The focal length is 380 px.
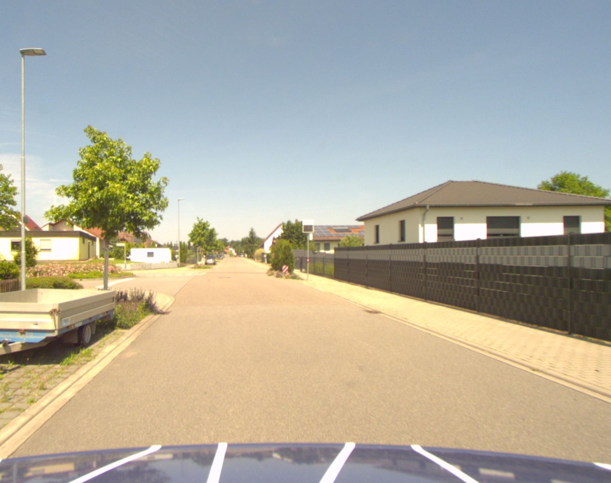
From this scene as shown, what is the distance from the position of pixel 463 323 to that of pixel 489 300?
789mm

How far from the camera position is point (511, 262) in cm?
948

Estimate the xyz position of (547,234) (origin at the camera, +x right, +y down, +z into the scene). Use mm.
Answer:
(13672, -323, 26002)

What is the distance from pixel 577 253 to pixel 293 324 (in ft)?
18.0

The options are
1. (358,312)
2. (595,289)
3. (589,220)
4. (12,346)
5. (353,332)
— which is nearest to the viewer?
(12,346)

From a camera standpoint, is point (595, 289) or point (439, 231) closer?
point (595, 289)

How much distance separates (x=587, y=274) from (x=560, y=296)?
0.64 meters

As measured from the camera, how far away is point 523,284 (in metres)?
9.11

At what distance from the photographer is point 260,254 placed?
7954cm

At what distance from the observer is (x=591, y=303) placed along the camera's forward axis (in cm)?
769

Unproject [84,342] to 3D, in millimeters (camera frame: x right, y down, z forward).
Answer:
(-3731, 1697, 5643)

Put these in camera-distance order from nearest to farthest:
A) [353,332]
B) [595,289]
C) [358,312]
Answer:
[595,289], [353,332], [358,312]

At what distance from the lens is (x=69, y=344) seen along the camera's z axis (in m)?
5.14

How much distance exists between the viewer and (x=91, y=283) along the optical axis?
19182mm

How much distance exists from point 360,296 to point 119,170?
10751mm

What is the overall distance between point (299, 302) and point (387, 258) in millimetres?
4106

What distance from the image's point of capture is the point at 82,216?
312 inches

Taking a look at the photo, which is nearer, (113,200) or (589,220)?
(113,200)

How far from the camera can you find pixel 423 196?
30.7m

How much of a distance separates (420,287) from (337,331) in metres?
5.33

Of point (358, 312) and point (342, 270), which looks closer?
point (358, 312)

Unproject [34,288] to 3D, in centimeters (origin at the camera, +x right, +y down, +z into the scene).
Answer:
(-1127, 193, 1360)

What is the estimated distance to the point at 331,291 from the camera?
59.3 feet
